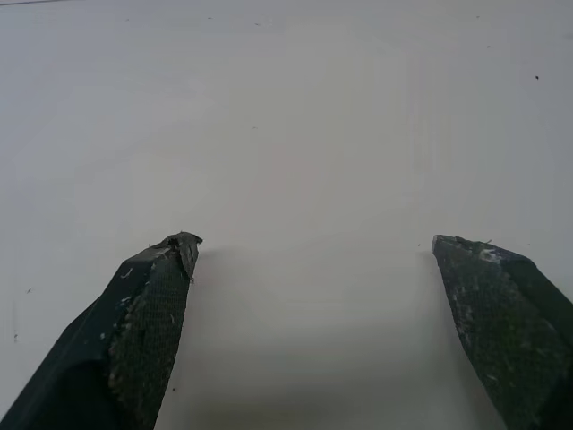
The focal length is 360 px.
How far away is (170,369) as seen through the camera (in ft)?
0.260

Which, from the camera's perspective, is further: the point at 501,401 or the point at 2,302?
the point at 2,302

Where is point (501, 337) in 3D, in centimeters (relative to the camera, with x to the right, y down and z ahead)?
(4.3, 2.4, 7.0)

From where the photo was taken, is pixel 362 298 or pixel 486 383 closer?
pixel 486 383

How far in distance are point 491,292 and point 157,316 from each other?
0.070 meters

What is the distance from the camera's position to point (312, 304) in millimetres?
102

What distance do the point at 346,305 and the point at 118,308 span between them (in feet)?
0.202

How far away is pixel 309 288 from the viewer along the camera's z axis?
4.12 inches

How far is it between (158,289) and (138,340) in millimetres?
12

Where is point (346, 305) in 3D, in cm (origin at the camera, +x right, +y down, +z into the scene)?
(1.7, 2.6, 10.2)

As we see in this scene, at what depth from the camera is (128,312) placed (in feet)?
0.208

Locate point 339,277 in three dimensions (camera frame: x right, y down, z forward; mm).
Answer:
(16, 18, 106)

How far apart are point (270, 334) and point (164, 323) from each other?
30 mm

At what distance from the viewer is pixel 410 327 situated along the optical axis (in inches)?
3.82

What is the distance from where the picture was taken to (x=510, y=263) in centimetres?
7.2

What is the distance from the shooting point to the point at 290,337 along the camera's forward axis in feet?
0.315

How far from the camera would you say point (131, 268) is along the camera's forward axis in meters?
0.074

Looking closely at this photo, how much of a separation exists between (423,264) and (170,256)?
73 mm

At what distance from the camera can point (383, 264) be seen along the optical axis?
108 millimetres

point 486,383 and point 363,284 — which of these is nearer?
point 486,383

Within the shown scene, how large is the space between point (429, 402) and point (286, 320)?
1.60 inches
